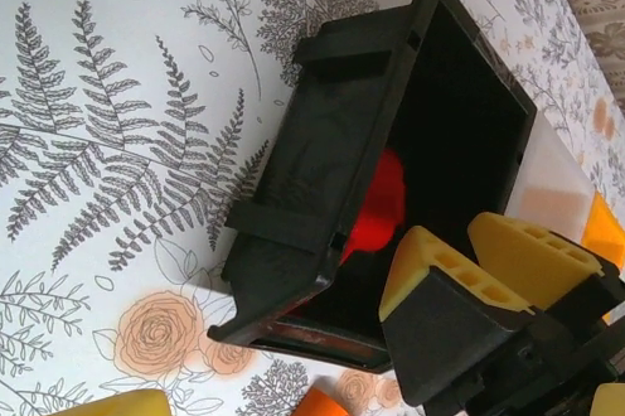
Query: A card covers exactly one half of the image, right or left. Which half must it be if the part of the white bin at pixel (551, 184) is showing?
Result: left
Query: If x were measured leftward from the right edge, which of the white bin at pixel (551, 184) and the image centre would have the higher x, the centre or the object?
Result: the centre
